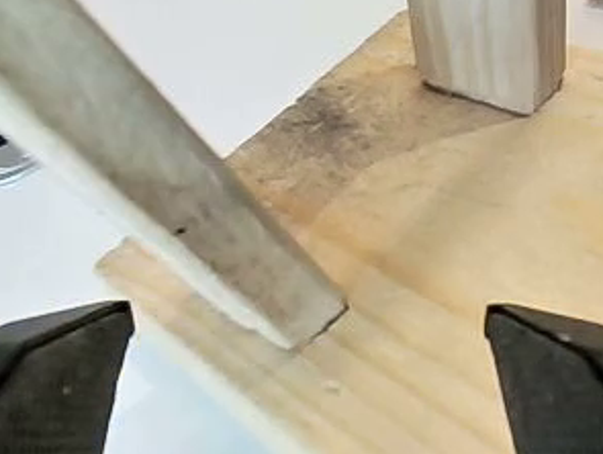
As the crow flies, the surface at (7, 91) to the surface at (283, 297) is 66 mm.
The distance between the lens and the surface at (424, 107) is 200 mm.
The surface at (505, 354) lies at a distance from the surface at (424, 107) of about 124 mm.
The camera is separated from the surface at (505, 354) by 90 mm.
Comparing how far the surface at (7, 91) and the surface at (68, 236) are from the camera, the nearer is the surface at (7, 91).
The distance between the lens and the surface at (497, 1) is 169 mm.
